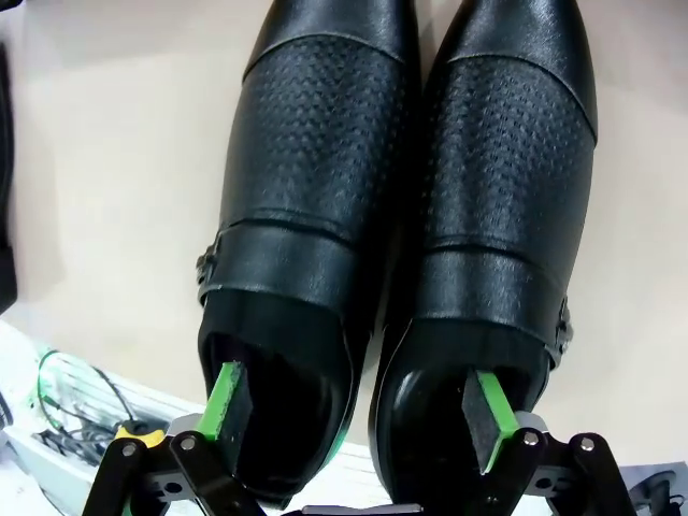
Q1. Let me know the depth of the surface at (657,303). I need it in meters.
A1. Approx. 0.189 m

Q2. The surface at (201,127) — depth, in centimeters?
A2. Approx. 20.0 cm

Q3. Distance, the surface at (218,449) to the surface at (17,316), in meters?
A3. Approx. 0.375 m

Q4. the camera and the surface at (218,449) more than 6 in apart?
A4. No

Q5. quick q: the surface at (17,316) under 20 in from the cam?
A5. Yes

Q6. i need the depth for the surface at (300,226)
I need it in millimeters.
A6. Approx. 129 mm

